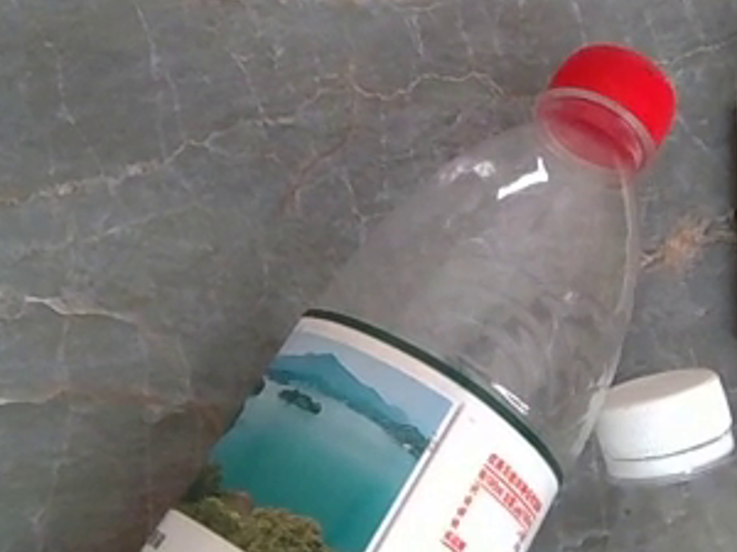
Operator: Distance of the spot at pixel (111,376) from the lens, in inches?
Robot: It's roughly 8.5 in from the lens.
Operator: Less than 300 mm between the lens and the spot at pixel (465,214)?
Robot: yes
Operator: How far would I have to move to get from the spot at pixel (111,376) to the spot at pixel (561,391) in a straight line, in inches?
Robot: Looks like 3.8 in.
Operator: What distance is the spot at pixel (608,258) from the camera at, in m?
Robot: It's about 0.211 m away.
